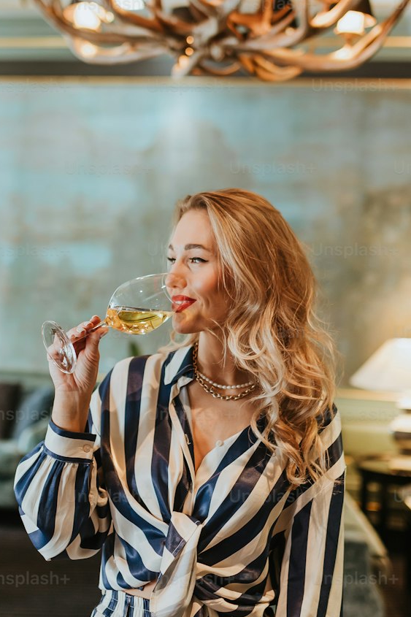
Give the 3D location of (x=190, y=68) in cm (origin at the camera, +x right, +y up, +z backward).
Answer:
(-5, 90, -343)

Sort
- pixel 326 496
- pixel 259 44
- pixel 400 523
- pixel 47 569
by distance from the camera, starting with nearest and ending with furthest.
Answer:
pixel 326 496 → pixel 259 44 → pixel 47 569 → pixel 400 523

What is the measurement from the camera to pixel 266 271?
1435mm

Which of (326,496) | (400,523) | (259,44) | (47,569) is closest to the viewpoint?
(326,496)

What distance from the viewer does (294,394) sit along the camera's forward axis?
1.40 meters

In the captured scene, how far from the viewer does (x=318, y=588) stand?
4.55 feet

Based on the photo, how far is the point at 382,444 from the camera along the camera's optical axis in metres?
6.32

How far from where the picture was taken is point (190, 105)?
20.9 ft

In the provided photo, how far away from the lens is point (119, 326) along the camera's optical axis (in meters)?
1.44

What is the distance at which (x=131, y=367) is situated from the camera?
59.0 inches

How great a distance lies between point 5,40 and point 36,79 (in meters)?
0.35

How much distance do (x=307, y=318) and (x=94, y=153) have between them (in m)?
5.19

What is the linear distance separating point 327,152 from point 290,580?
5.19 m

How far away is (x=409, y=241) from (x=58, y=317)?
97.3 inches

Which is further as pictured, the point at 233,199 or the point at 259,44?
the point at 259,44

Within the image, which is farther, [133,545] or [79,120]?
[79,120]

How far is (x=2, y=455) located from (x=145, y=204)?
79.0 inches

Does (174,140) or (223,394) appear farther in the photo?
(174,140)

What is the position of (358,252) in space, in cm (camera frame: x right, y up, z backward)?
(103, 38, -630)

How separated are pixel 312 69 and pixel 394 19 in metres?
0.35

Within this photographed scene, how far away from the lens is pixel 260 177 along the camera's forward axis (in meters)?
6.37

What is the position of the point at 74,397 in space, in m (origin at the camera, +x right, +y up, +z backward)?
(-0.19, -0.13, -1.37)

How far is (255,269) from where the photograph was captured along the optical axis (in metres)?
1.42
